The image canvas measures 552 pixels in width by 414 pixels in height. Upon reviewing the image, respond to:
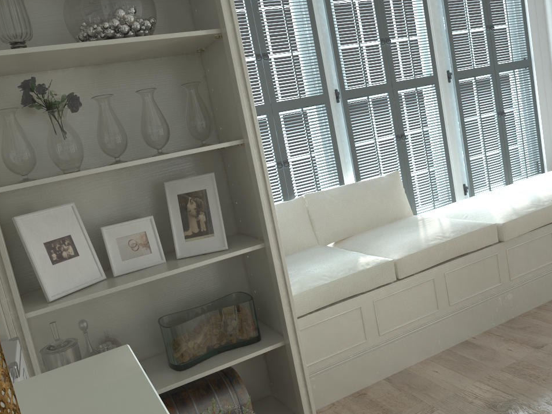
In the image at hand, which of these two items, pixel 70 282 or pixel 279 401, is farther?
pixel 279 401

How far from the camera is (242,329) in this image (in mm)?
2058

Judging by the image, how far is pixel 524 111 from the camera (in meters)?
4.29

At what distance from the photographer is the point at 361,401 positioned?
2.57 m

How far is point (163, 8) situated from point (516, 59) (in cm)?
316

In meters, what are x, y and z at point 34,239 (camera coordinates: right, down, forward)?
(-0.82, 0.11, 1.74)

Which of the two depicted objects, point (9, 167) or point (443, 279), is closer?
point (9, 167)

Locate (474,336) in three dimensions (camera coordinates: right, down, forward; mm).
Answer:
(1174, 763, 3015)

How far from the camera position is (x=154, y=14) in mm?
1851

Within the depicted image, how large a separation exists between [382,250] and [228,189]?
3.58 feet

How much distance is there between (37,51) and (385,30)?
256cm

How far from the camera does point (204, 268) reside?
2235 mm

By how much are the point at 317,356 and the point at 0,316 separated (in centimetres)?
153

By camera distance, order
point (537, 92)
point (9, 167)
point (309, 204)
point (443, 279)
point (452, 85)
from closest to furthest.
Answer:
point (9, 167) < point (443, 279) < point (309, 204) < point (452, 85) < point (537, 92)

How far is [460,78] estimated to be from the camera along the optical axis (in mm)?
3866

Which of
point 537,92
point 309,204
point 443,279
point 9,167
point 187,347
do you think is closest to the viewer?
point 9,167

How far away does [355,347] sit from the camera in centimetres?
266

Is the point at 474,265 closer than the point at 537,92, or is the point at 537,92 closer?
the point at 474,265

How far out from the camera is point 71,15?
5.71ft

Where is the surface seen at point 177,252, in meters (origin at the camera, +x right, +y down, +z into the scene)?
(-0.38, 0.17, 1.99)

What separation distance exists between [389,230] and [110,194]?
6.06ft

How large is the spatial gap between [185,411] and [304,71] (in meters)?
2.28

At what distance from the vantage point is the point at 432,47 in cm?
374
